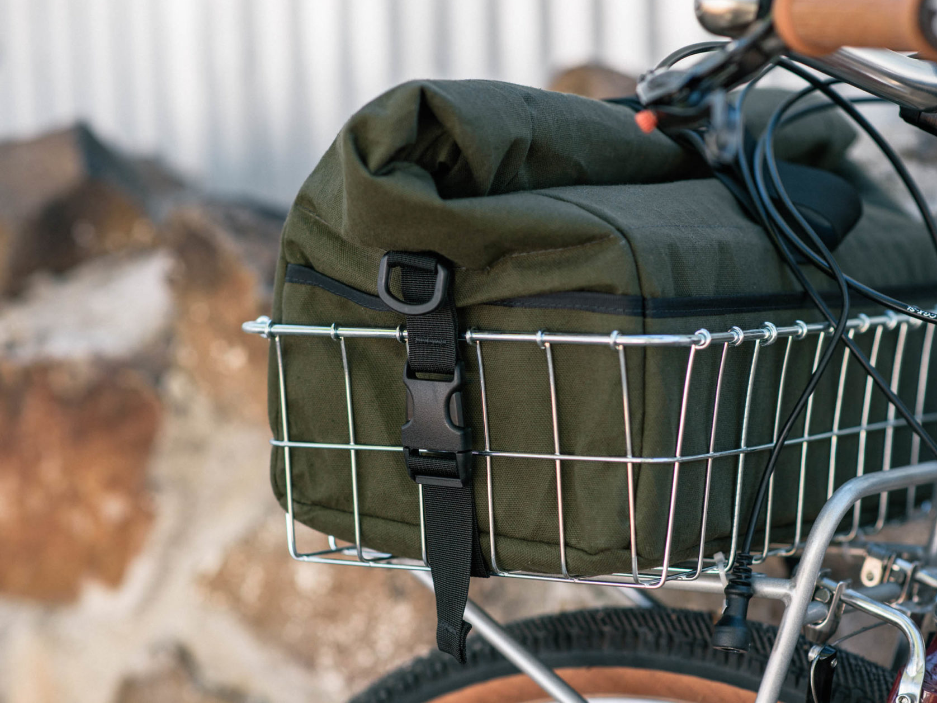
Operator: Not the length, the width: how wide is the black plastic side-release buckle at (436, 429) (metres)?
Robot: ~0.035 metres
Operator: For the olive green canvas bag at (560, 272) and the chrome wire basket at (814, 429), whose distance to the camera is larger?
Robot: the chrome wire basket
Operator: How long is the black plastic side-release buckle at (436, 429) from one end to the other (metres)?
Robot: ~0.057 metres
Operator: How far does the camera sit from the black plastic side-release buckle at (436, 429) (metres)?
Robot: ~0.719 metres
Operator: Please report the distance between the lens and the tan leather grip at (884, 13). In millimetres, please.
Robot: ~537 millimetres
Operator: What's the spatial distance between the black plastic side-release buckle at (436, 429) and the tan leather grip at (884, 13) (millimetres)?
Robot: ~319 millimetres
